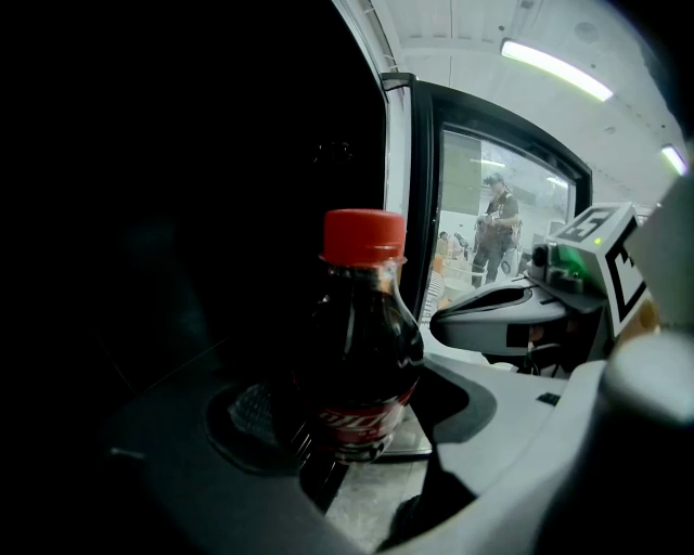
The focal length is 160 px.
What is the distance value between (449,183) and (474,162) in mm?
54

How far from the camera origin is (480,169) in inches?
6.63

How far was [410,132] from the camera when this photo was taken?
14.3 cm

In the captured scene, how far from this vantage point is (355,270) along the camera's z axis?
0.07m

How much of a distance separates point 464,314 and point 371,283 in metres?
0.09

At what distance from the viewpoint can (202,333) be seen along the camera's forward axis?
0.22 metres

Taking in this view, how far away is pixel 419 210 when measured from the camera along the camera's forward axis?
171 millimetres

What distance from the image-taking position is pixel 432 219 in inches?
6.89

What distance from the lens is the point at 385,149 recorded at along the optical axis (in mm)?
155

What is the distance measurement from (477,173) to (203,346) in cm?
51.6

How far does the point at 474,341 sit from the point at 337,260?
4.68 inches

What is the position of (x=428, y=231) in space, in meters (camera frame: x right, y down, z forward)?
(0.093, -0.053, 0.179)

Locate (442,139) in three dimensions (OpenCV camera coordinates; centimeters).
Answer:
(11.3, -16.6, 14.8)

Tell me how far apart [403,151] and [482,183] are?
0.417 ft

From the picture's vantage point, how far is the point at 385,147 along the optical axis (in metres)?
0.15

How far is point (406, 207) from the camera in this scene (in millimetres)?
178

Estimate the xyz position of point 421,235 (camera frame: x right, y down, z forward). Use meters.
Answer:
(0.083, -0.047, 0.178)
